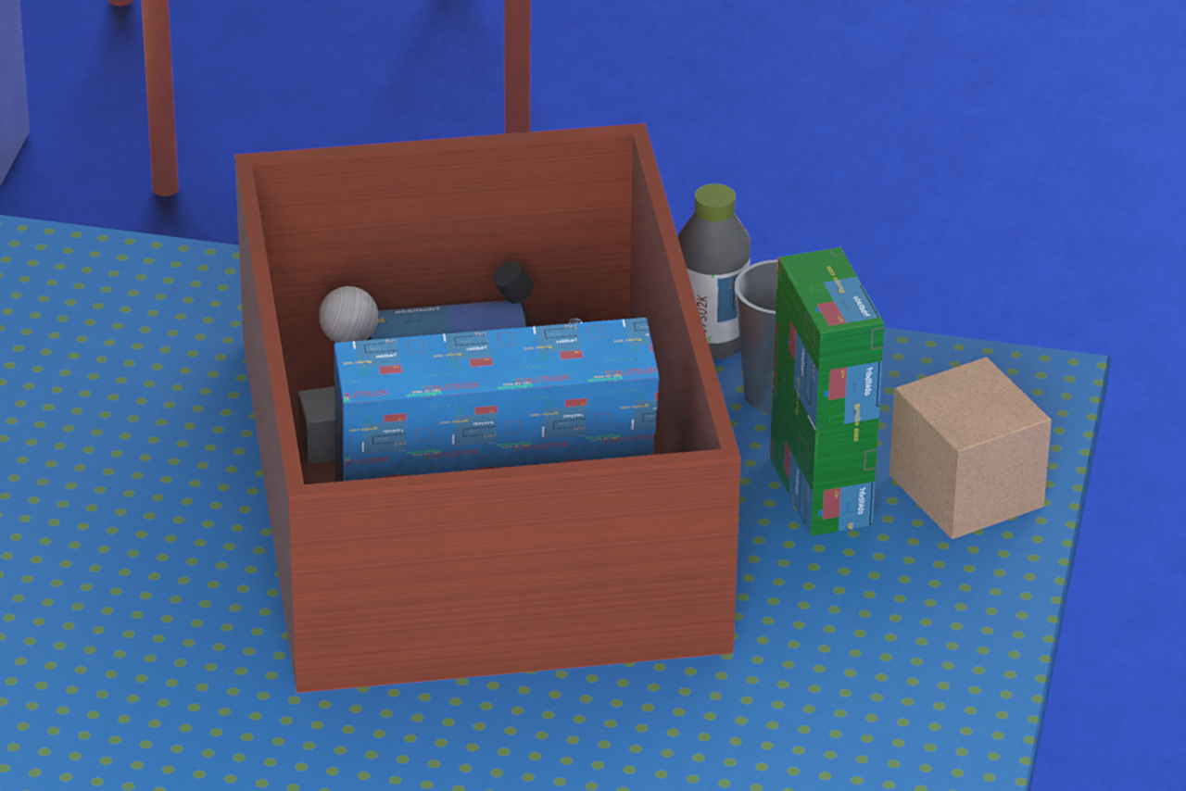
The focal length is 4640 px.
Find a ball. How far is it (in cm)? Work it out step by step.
Pixel: (348, 315)
Edges: (319, 314), (377, 314)
Apparent span = 377 - 319 = 58 px
Actual span ~ 4.2 cm
Depth = focal length * actual span / apparent span = 4640 * 4.2 / 58 = 336.0 cm
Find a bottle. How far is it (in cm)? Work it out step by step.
Pixel: (716, 264)
Edges: (699, 187), (737, 320)
Apparent span = sqrt((737 - 699)**2 + (320 - 187)**2) = 138 px
Actual span ~ 10.7 cm
Depth = focal length * actual span / apparent span = 4640 * 10.7 / 138 = 359.8 cm
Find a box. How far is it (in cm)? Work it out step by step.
Pixel: (969, 447)
Edges: (944, 372), (996, 523)
Apparent span = sqrt((996 - 944)**2 + (523 - 372)**2) = 160 px
Actual span ~ 11.3 cm
Depth = focal length * actual span / apparent span = 4640 * 11.3 / 160 = 327.7 cm
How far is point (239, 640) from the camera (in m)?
3.181
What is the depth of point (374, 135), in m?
5.002
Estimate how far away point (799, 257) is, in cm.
323.8
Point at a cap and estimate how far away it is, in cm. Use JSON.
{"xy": [513, 282], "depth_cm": 336.4}
